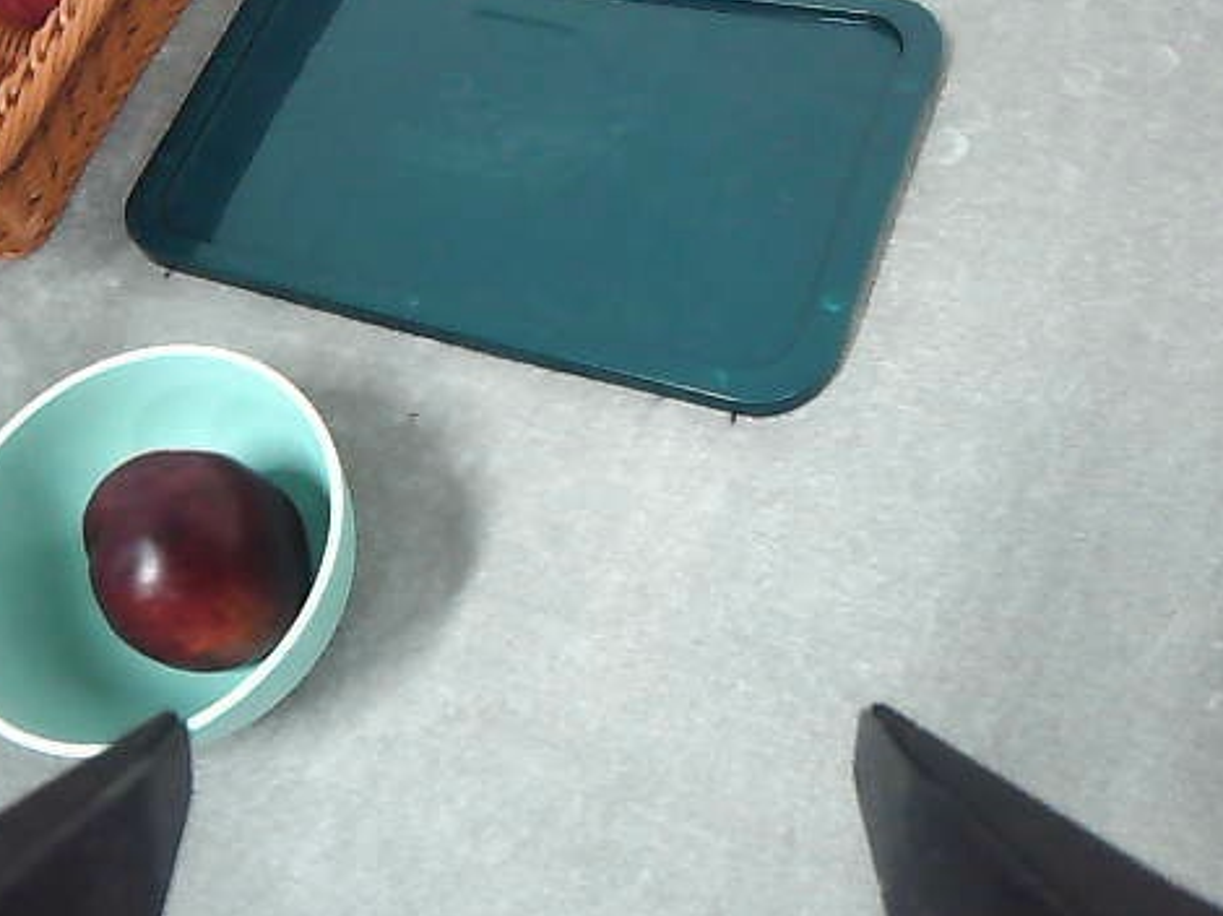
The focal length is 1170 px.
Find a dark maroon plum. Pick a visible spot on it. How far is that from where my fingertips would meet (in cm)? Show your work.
Where the fingertips would meet: pixel (532, 746), depth ≈ 12.3 cm
Dark maroon plum: pixel (199, 558), depth ≈ 31.5 cm
Forward = object depth - fingertip depth = 31.5 - 12.3 = 19.2 cm
Right of the fingertips ≈ -8.8 cm
Down from the fingertips ≈ -0.5 cm
Straight-line distance = √(forward² + right² + down²) = √(19.2² + (-8.8)² + (-0.5)²) = 21.1 cm
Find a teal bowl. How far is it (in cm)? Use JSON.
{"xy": [29, 657], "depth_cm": 34.5}
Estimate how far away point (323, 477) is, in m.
0.35
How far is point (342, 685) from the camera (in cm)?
35.1
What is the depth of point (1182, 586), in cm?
31.1
